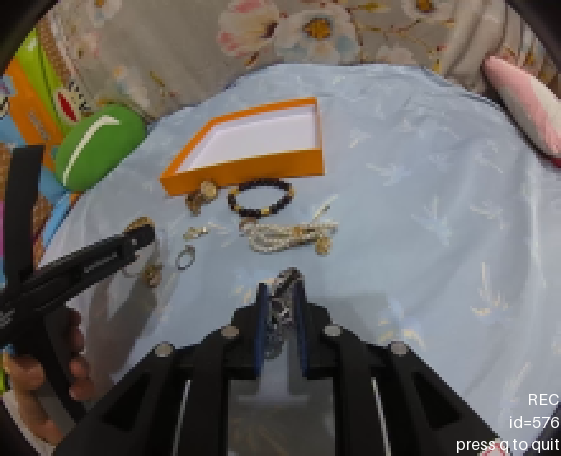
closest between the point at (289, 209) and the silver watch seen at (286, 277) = The silver watch seen at (286, 277).
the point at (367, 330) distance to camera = 117 millimeters.
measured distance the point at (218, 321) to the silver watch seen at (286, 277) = 63 millimeters.
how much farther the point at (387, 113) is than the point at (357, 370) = 245 millimeters.
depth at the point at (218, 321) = 143 millimeters.
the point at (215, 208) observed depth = 226 millimeters.
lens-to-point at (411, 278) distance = 130 millimeters.
